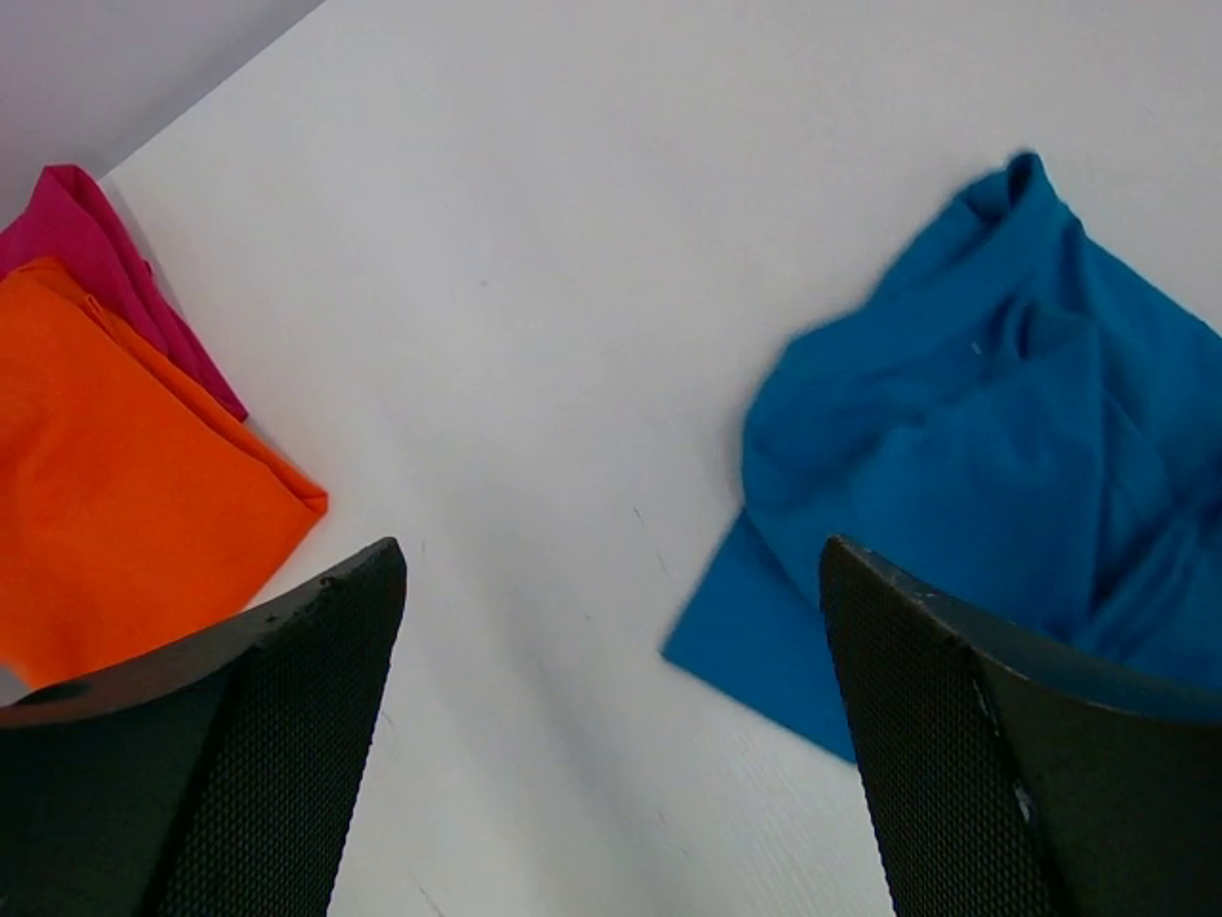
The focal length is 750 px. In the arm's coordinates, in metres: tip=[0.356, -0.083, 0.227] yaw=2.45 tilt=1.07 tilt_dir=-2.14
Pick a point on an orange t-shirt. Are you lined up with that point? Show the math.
Orange t-shirt: pixel (149, 514)
Where the gripper would land if lowered straight down: (721, 578)
Error right in the picture ≈ -0.288 m
Error up in the picture ≈ 0.036 m
Picture right, in the arm's axes = (cos(yaw), sin(yaw)) = (cos(2.45), sin(2.45)) = (-0.770, 0.638)
Picture up, in the arm's axes = (-sin(yaw), cos(yaw)) = (-0.638, -0.770)
Move = error right × picture right + error up × picture up = -0.288 × (-0.770, 0.638) + 0.036 × (-0.638, -0.770) = (0.199, -0.211) m
Target = tip + move = (0.356, -0.083) + (0.199, -0.211) = (0.555, -0.294) m
Length of the move = √(0.199² + (-0.211)²) = 0.290 m
Lined up (within 0.02 m)? 0.290 ≥ 0.02, so no
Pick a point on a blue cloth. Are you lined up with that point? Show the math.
Blue cloth: pixel (1003, 425)
Where the gripper would land if lowered straight down: (721, 578)
Error right in the picture ≈ 0.131 m
Error up in the picture ≈ 0.066 m
Picture right, in the arm's axes = (cos(yaw), sin(yaw)) = (cos(2.45), sin(2.45)) = (-0.770, 0.638)
Picture up, in the arm's axes = (-sin(yaw), cos(yaw)) = (-0.638, -0.770)
Move = error right × picture right + error up × picture up = 0.131 × (-0.770, 0.638) + 0.066 × (-0.638, -0.770) = (-0.143, 0.033) m
Target = tip + move = (0.356, -0.083) + (-0.143, 0.033) = (0.213, -0.050) m
Length of the move = √((-0.143)² + 0.033²) = 0.147 m
Lined up (within 0.02 m)? 0.147 ≥ 0.02, so no
